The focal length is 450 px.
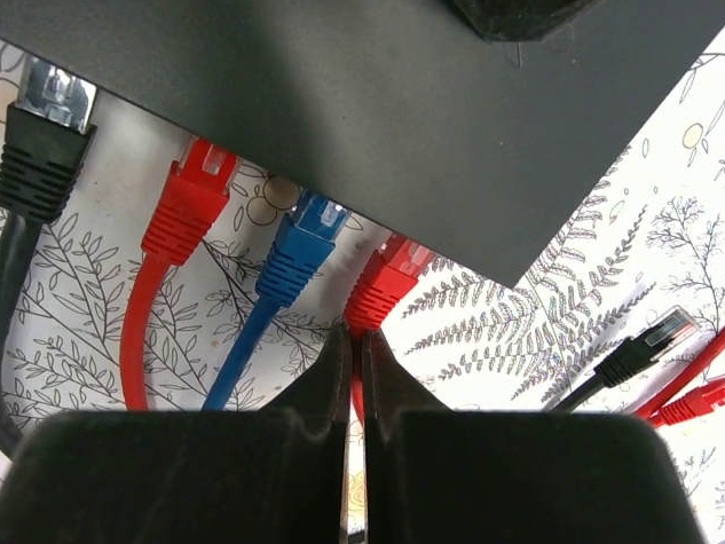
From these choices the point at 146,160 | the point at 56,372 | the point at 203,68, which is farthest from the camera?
the point at 56,372

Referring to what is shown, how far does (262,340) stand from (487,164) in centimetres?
8.6

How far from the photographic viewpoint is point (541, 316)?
0.581ft

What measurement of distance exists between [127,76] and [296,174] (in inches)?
1.39

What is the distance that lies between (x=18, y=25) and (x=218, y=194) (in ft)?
0.14

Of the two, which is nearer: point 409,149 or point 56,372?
point 409,149

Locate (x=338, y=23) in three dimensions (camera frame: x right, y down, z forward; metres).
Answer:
(-0.004, -0.046, 0.083)

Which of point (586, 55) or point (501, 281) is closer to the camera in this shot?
point (586, 55)

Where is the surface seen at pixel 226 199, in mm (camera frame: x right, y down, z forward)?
(-31, -16, 103)

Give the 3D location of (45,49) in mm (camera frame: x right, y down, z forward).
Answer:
(-54, -38, 76)

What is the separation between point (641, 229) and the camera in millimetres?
168

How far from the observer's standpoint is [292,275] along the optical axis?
0.12 m

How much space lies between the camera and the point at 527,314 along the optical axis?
0.17m

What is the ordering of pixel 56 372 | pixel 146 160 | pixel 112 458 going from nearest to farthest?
pixel 112 458, pixel 146 160, pixel 56 372

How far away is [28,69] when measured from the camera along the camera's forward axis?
84mm

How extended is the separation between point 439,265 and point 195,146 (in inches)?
3.34

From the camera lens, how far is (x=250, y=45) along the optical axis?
0.267ft

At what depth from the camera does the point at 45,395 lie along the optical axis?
0.13m

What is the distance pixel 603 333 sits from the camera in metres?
0.20

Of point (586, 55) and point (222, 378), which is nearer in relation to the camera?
point (586, 55)

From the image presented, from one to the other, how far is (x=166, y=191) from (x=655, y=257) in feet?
0.59

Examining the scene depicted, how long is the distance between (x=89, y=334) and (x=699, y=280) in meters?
0.23

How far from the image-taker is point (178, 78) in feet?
0.27
